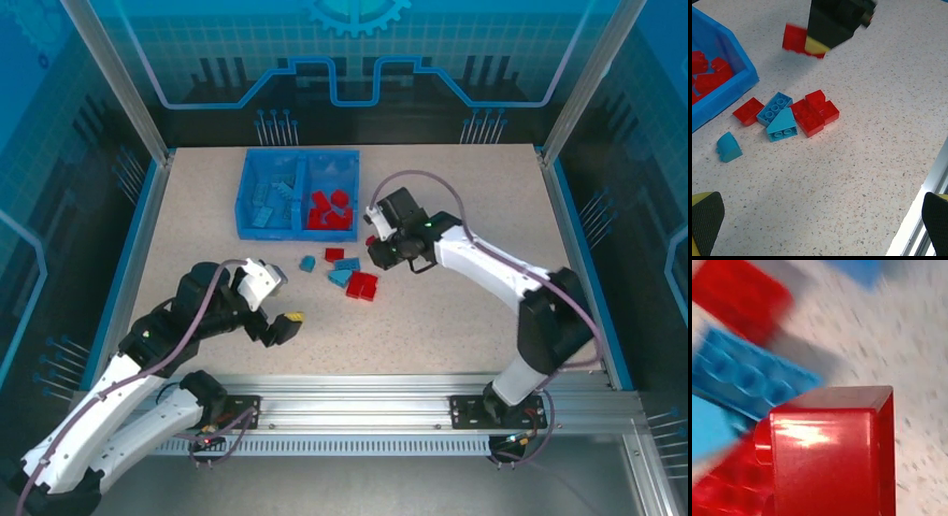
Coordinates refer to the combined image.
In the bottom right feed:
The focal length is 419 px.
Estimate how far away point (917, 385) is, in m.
0.212
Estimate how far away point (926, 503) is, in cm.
20.8
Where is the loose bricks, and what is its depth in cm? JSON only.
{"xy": [738, 374], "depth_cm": 20.0}
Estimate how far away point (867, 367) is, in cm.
21.5
